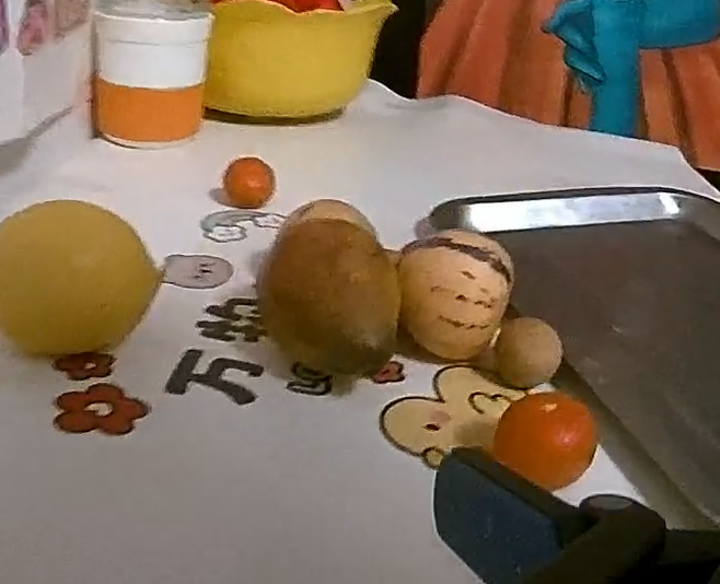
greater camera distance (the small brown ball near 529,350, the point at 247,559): The small brown ball near 529,350
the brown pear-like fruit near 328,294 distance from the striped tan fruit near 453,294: 2 in
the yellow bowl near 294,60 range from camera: 24 in
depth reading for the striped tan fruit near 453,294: 12 in
